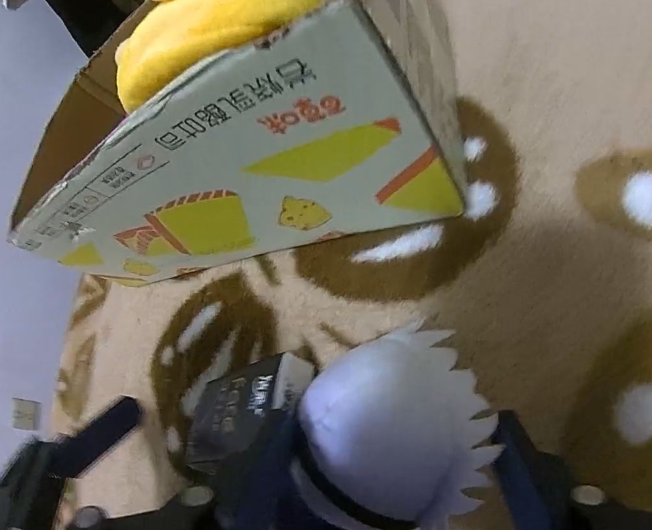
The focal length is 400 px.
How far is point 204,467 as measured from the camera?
0.526 ft

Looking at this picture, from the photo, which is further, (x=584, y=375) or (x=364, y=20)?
(x=584, y=375)

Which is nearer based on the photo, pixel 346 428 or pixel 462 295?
pixel 346 428

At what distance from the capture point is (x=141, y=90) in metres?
0.10

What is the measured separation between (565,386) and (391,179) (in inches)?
3.81

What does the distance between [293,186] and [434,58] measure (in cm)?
7.9

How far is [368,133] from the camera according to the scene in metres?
0.12

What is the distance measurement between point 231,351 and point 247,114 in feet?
0.45

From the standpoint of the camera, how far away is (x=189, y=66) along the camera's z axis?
0.09 meters

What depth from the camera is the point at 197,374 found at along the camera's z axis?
21.6cm

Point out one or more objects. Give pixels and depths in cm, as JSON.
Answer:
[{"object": "cardboard box", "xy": [266, 172], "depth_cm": 13.7}, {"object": "yellow plush toy", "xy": [226, 4], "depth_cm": 8.4}, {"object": "white-haired plush doll", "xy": [394, 434], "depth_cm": 10.0}]

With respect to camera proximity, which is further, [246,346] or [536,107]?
[246,346]

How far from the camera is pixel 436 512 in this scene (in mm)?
92

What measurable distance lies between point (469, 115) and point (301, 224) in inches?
3.80

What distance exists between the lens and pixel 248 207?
0.530ft

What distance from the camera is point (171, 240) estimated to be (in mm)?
193

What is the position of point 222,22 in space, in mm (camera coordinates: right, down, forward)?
(-28, -62, 85)

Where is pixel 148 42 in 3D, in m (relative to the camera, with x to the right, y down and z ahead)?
(-0.053, -0.064, 0.093)
